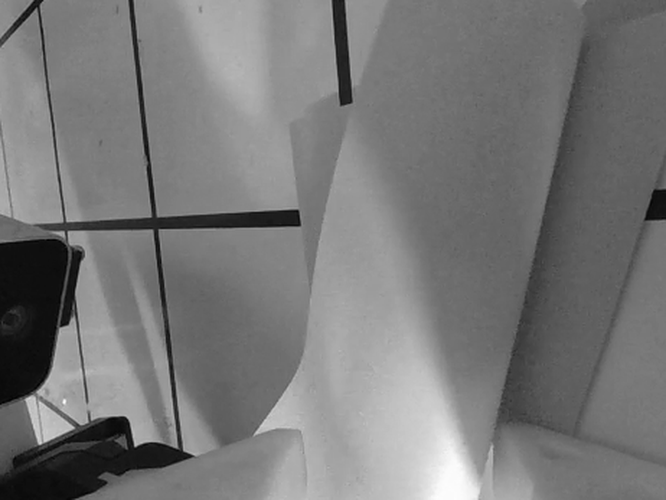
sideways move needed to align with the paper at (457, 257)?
right 0.009 m
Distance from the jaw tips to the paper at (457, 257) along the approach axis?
0.010 m
